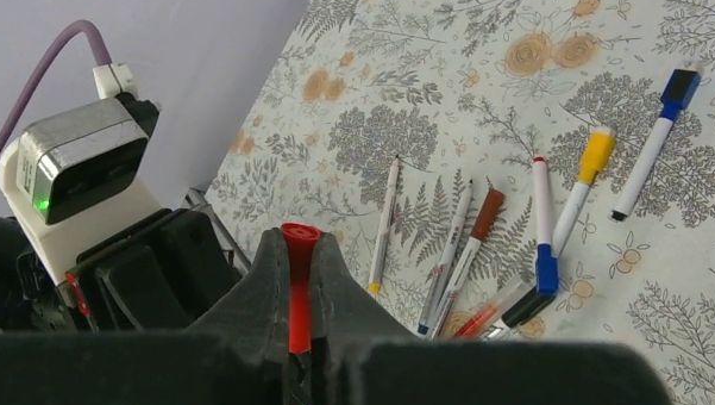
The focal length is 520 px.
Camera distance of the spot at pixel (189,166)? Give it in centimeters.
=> 77.8 centimeters
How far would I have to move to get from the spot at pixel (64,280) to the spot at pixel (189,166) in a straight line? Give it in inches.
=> 23.6 inches
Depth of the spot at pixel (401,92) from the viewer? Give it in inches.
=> 20.9 inches
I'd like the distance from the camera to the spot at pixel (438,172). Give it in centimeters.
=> 47.0 centimeters
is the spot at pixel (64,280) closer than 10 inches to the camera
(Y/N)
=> Y
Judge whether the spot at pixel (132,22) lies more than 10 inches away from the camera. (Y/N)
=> Y
